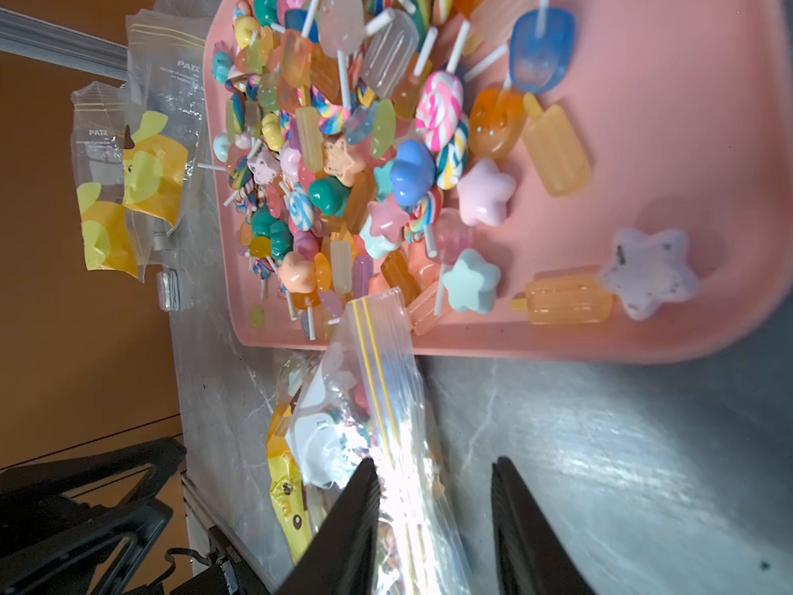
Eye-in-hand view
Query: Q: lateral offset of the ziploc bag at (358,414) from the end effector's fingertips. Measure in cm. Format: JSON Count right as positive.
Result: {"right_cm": -3.5}
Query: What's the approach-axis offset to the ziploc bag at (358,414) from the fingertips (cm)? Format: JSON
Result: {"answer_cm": 5.0}
